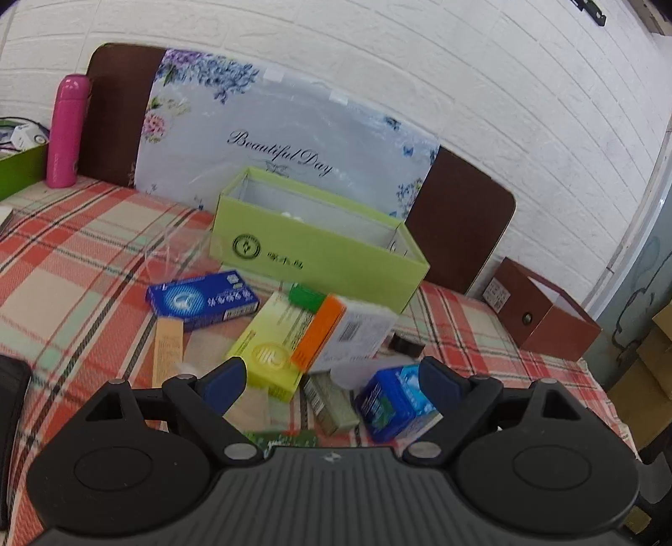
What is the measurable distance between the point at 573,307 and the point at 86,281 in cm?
96.3

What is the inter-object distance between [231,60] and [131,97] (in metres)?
0.18

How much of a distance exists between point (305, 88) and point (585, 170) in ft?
2.09

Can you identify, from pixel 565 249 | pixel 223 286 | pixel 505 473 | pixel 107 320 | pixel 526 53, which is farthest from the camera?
pixel 565 249

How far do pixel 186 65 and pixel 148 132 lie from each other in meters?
0.13

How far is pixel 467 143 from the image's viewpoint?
483 mm

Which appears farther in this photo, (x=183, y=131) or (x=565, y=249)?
(x=565, y=249)

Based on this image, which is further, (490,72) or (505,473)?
(490,72)

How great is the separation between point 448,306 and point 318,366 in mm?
350

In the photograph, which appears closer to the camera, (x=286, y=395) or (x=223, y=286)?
(x=286, y=395)

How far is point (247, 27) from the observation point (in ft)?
1.16

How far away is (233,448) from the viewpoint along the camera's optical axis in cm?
6.0

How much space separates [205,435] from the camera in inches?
2.54

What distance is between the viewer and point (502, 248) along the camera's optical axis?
0.61 metres

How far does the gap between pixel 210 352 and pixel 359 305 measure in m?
0.14

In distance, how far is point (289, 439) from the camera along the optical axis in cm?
19.8

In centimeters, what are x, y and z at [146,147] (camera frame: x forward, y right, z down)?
(41.8, -30.7, -22.8)

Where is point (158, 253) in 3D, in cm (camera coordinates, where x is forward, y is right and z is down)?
(33.9, -21.0, -3.8)

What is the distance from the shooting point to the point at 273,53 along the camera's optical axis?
1.265 feet

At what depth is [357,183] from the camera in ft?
1.61

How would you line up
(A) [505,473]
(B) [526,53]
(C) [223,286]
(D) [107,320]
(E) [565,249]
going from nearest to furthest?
1. (A) [505,473]
2. (D) [107,320]
3. (C) [223,286]
4. (B) [526,53]
5. (E) [565,249]

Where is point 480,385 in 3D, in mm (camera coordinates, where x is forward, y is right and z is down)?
(90, 49, 33)

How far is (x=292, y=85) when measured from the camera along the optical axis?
399 mm
